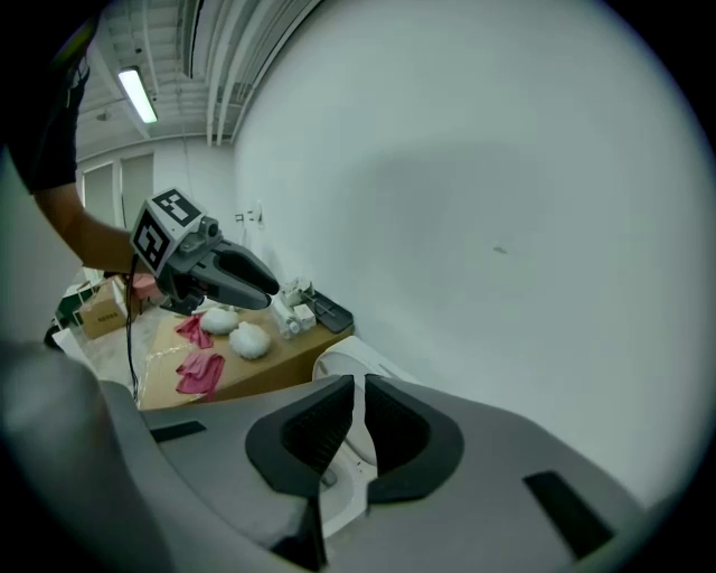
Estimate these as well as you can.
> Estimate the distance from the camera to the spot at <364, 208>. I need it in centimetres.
approx. 50.2 cm
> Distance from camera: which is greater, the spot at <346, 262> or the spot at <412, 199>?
the spot at <346, 262>
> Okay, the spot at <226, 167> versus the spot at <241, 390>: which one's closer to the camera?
the spot at <241, 390>
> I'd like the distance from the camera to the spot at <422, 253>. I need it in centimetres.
approx. 40.4 cm
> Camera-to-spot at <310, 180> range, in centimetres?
approx. 67.5 cm
